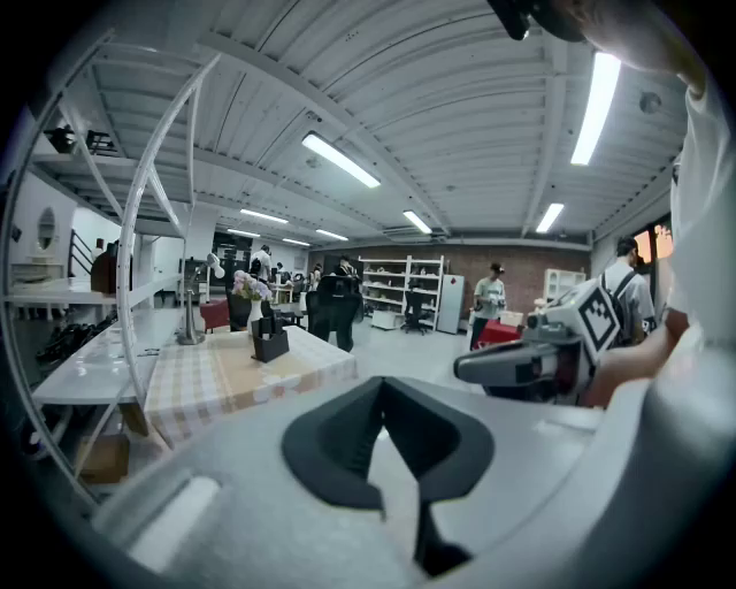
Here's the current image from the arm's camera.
Input: Distance of the holder box at column 269, row 341 from the lens? Measure in meters. Format: JSON
Output: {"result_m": 0.64}
Input: Next, the distance between the holder box at column 269, row 341 and the spot at pixel column 435, row 345. Measure in meters. Format: JSON
Output: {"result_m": 3.28}
Input: How far does the camera sit from the spot at pixel column 521, row 222? Measure in meters. Format: JSON
Output: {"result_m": 3.17}
Input: Who's farther from the camera here, the spot at pixel column 361, row 212 or the spot at pixel column 292, row 237? Format: JSON
Output: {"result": "spot at pixel column 292, row 237"}
Input: Tell me which of the spot at pixel column 314, row 265 and the spot at pixel column 435, row 345 sits nearer to the lens. Format: JSON
Output: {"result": "spot at pixel column 435, row 345"}
Input: depth from camera for the spot at pixel column 400, row 326
Measure in meters. Format: JSON
Output: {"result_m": 4.52}
Input: What's the range from the camera to the spot at pixel column 465, row 278? Measure in meters. Format: JSON
Output: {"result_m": 4.47}
